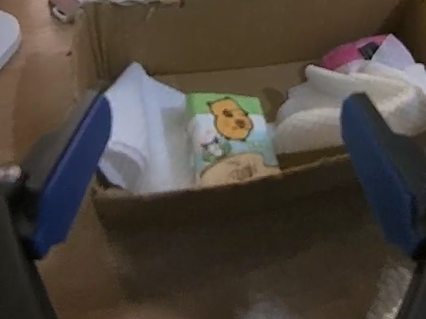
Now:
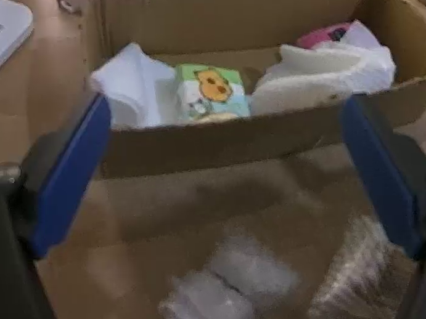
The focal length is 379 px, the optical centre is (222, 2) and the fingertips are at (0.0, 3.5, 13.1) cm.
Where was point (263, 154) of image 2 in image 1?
[288, 198]
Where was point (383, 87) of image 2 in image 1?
out of view
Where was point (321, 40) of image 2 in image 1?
[351, 58]
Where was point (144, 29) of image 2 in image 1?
[147, 48]
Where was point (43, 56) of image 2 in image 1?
[32, 76]
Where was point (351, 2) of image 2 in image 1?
[382, 12]
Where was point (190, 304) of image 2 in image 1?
out of view
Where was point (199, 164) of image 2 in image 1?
[215, 214]
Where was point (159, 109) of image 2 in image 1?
[168, 144]
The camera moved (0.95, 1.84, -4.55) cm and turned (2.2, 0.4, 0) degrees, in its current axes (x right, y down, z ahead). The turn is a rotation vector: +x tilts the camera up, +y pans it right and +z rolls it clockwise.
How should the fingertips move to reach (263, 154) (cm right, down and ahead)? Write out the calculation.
In image 1: (288, 198)
Lens distortion: too large to triangulate
Depth by eye ≈ 23.3 cm
Right of the camera ≈ 2.7 cm
Down from the camera ≈ 9.9 cm
From the fingertips = (right, down, depth) − fingertips = (2.7, 9.9, 23.3) − (0.0, 3.5, 13.1) = (2.7, 6.4, 10.2) cm
Would the fingertips close on that exact spot? no
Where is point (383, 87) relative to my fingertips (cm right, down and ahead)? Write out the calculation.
In image 1: out of view, so can't triangulate
Depth by eye ≈ 22.4 cm
Right of the camera ≈ 10.3 cm
Down from the camera ≈ 5.5 cm
From the fingertips = (right, down, depth) − fingertips = (10.3, 5.5, 22.4) − (0.0, 3.5, 13.1) = (10.3, 2.0, 9.3) cm
Would the fingertips close on that exact spot? no
